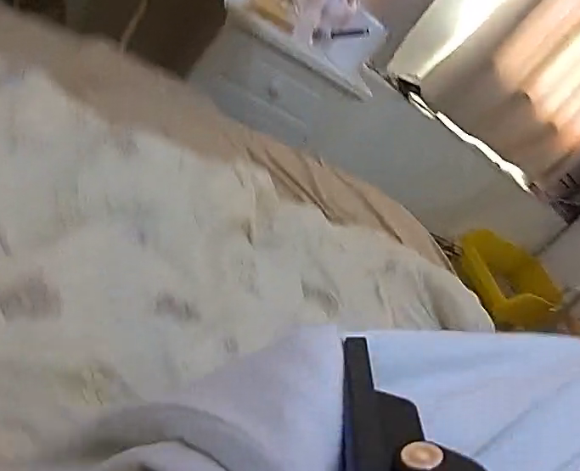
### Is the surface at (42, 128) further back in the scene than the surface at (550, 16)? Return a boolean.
false

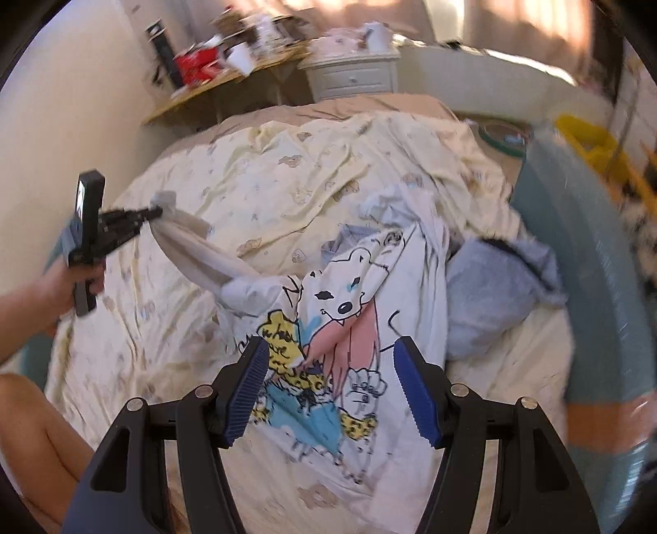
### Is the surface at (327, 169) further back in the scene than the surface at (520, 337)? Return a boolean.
true

